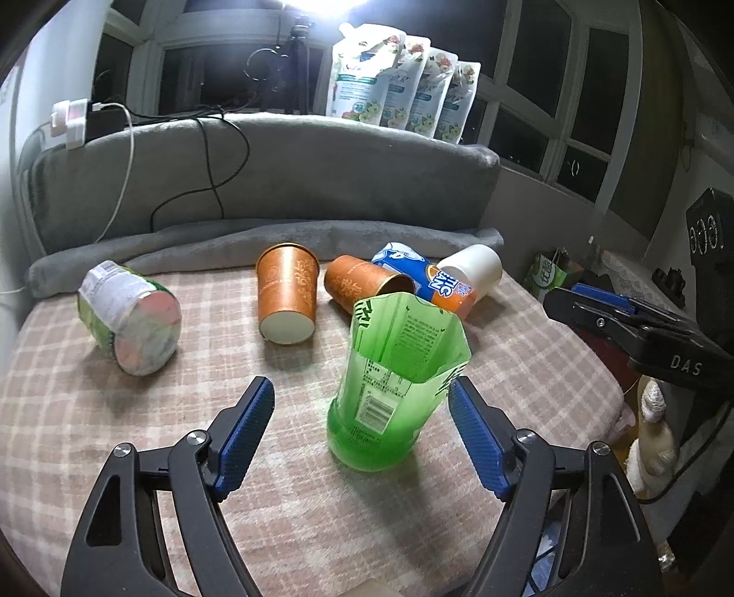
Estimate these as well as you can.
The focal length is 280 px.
What is the distance between the camera and the copper cup seen at <364, 287> in m?
approximately 0.269 meters
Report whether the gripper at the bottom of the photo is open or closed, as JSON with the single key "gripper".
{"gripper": "open"}
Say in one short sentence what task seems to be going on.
The gripper seems to be about to pick up one of the containers on the checked cloth.
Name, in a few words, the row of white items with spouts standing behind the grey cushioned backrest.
Refill pouches
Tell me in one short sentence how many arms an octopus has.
An octopus has eight arms.
